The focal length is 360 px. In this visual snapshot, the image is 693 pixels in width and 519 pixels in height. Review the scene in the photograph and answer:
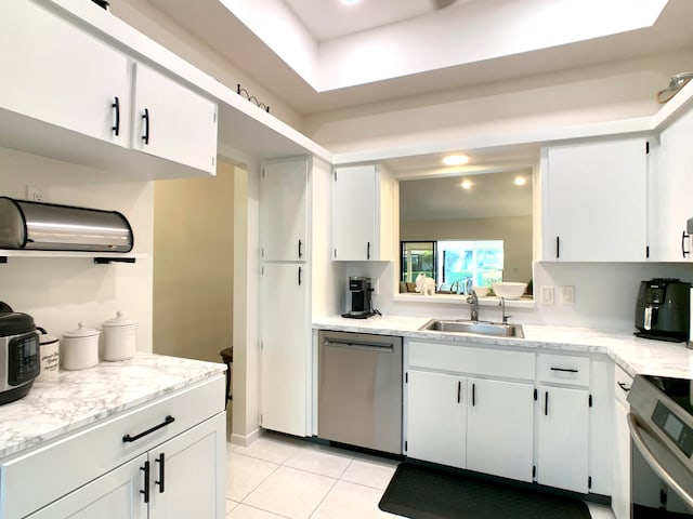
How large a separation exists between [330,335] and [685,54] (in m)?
2.97

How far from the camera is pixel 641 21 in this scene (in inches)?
82.4

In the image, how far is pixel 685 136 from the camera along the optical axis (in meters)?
1.81

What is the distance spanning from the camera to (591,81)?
2.49 meters

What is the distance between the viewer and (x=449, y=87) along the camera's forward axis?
9.27 ft

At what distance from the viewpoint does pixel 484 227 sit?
2939mm

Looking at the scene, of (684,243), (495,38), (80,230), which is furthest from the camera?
(495,38)

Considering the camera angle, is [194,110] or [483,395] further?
[483,395]

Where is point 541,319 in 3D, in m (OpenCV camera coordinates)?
(1.43, 0.44, 2.61)

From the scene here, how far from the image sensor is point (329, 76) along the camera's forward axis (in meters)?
2.87

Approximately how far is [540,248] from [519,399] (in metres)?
1.02

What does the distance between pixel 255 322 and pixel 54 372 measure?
1444 millimetres

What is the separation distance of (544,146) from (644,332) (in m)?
1.31

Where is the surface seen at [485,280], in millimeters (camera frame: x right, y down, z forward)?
(1133, 172, 2904)

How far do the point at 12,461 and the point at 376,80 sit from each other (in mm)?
2843

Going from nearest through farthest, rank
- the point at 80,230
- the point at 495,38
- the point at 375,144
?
the point at 80,230 < the point at 495,38 < the point at 375,144

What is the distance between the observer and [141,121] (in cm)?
138

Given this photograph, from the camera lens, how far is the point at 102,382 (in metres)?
1.33

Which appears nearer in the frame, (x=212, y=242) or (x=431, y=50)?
(x=431, y=50)

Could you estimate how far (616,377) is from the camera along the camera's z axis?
6.11 feet

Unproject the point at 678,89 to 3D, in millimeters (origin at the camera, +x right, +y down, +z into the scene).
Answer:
(1976, -1015, 2123)

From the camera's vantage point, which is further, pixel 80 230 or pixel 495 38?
pixel 495 38

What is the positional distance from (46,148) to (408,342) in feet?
6.88
